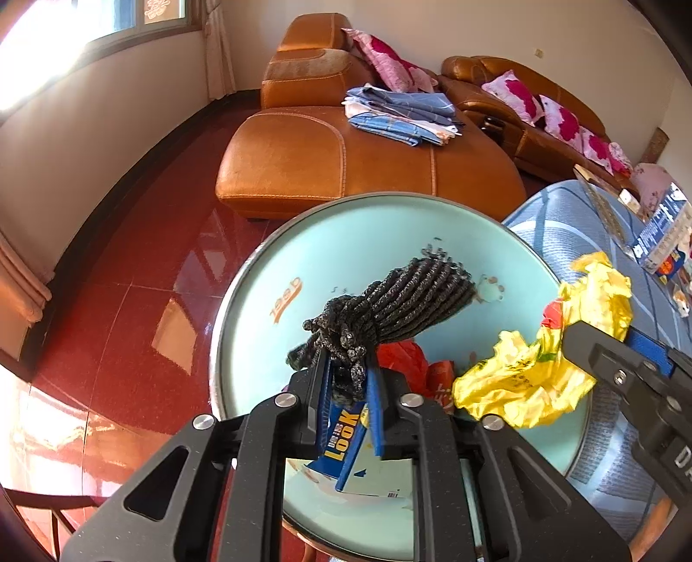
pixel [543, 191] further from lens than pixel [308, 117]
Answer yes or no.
No
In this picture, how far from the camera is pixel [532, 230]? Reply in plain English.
Close to 19.3 centimetres.
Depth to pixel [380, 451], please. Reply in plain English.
That's 6.2 centimetres.
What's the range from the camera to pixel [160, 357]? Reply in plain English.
The camera is 63.8 centimetres from pixel [160, 357].
